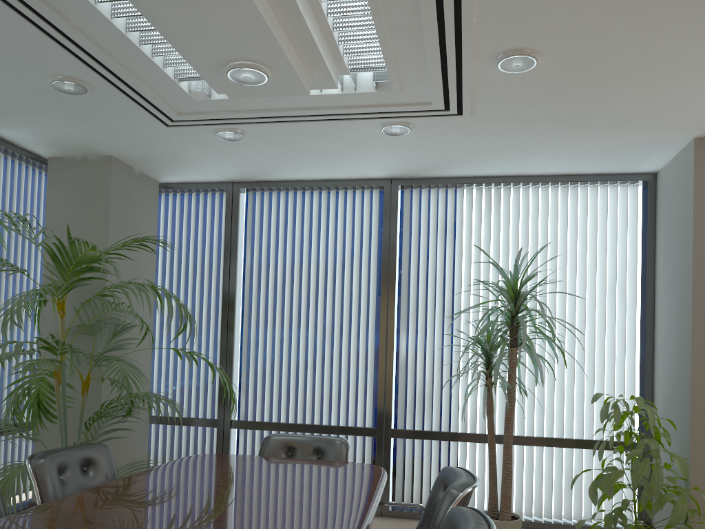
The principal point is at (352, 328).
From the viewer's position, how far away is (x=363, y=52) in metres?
3.24

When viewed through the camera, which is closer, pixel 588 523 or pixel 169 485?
pixel 169 485

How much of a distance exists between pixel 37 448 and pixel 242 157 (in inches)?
117

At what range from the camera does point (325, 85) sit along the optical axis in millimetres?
3373

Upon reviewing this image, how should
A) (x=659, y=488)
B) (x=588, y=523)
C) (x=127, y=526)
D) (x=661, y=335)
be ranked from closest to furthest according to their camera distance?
1. (x=127, y=526)
2. (x=659, y=488)
3. (x=661, y=335)
4. (x=588, y=523)

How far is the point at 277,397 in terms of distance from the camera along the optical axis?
571 cm

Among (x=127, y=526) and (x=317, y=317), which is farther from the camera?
(x=317, y=317)

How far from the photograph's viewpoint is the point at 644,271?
17.0 feet

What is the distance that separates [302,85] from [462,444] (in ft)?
11.3

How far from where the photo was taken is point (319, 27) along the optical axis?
295cm

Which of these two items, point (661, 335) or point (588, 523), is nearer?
point (661, 335)

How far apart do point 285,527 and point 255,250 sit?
3779mm

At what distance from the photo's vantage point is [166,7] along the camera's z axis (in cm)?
249

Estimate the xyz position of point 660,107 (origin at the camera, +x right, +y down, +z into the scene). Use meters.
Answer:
(1.91, -1.38, 3.76)

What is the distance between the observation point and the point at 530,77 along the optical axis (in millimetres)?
3415

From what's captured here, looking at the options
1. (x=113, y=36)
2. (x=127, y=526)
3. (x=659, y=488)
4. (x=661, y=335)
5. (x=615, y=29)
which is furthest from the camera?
(x=661, y=335)

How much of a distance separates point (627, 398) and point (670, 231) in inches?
56.4

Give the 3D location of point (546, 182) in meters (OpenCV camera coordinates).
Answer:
(1.68, -1.27, 5.25)

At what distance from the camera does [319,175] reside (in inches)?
217

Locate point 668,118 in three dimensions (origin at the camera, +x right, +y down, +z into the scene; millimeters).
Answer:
(2042, -1365, 3928)

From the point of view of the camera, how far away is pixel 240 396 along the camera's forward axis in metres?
5.85

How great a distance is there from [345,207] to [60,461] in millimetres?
3380

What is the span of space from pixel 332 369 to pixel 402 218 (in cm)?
155
